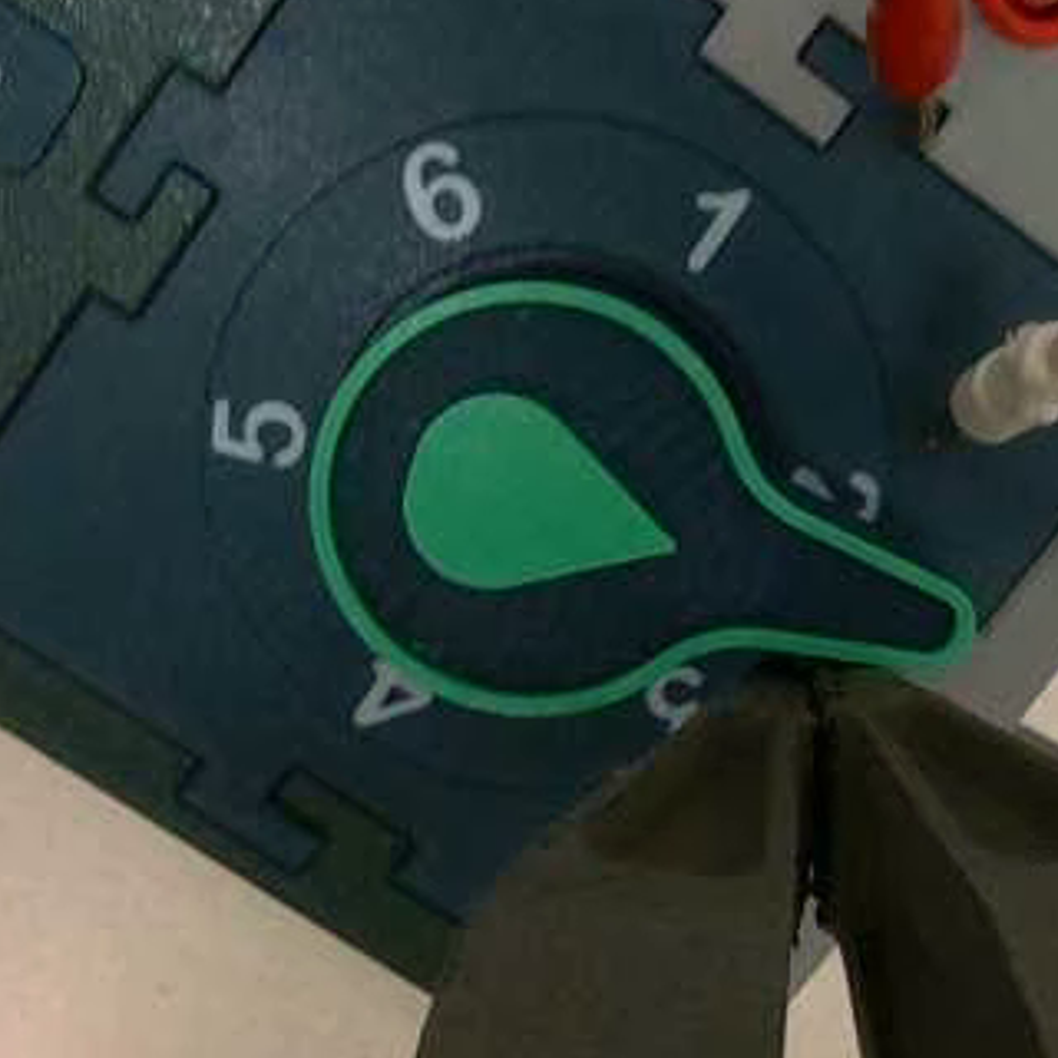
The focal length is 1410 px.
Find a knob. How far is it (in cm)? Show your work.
Pixel: (537, 507)
Endpoints: (603, 289), (656, 679)
Size in the image = sqrt((656 - 603)^2 + (679 - 289)^2) = 394 px
True size: about 3.7 cm
Distance from the camera = focal length * true size / size in the image = 1410 * 3.7 / 394 = 13.2 cm
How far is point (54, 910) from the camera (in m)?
0.25
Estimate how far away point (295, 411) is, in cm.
14.8
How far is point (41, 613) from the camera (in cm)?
15.1
